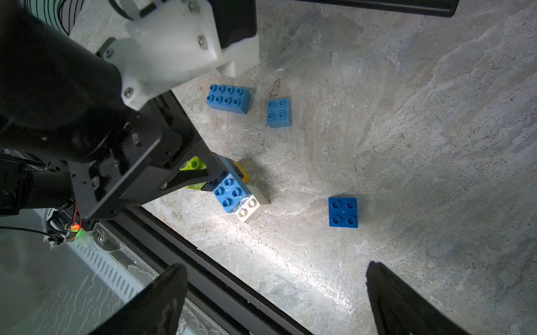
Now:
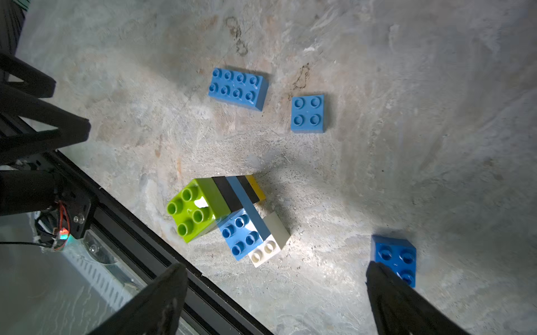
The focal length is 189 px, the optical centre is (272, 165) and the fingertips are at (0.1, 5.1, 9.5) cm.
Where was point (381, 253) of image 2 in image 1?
[332, 204]
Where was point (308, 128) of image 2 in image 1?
[278, 120]
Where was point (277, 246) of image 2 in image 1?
[258, 202]
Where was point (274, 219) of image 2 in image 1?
[256, 190]
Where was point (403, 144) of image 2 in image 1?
[346, 129]
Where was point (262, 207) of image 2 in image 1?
[246, 183]
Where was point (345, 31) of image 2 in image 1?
[303, 56]
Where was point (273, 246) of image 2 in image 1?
[255, 202]
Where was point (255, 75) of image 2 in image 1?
[241, 87]
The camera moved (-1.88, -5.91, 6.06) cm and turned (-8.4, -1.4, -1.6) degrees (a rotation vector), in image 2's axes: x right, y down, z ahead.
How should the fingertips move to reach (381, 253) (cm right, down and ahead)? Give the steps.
Match in image 1: (332, 204)
Lens distortion: small
Corrected for the turn = (332, 204) rotated by (8.4, 1.4, 1.6) degrees = (335, 178)
Disparity in y = 178 − 253 = -75 px
Pixels from centre = 178 − 165 = 13 px
Depth = (focal length × move down − pixels from centre × move ahead) / disparity = (189 × (-5.91) − 13 × 6.06) / (-75) = (-1116.99 − 78.78) / (-75) = -1195.77 / (-75) = 15.9 cm
Right of the camera ≈ 9.1 cm
Down from the camera ≈ 7.0 cm
From the fingertips = (right, down, depth) − fingertips = (9.1, 7.0, 15.9) − (0.1, 5.1, 9.5) = (9.0, 1.9, 6.4) cm
Between the fingers? no
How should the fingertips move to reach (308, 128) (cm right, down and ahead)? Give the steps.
Match in image 1: (278, 120)
Lens distortion: small
Corrected for the turn = (278, 120) rotated by (8.4, 1.4, 1.6) degrees = (285, 90)
Disparity in y = 90 − 128 = -38 px
Pixels from centre = 90 − 165 = -75 px
Depth = (focal length × move down − pixels from centre × move ahead) / disparity = (189 × (-5.91) − (-75) × 6.06) / (-38) = (-1116.99 − (-454.5)) / (-38) = -662.49 / (-38) = 17.4 cm
Right of the camera ≈ 3.3 cm
Down from the camera ≈ -3.2 cm
From the fingertips = (right, down, depth) − fingertips = (3.3, -3.2, 17.4) − (0.1, 5.1, 9.5) = (3.2, -8.3, 7.9) cm
Between the fingers? no
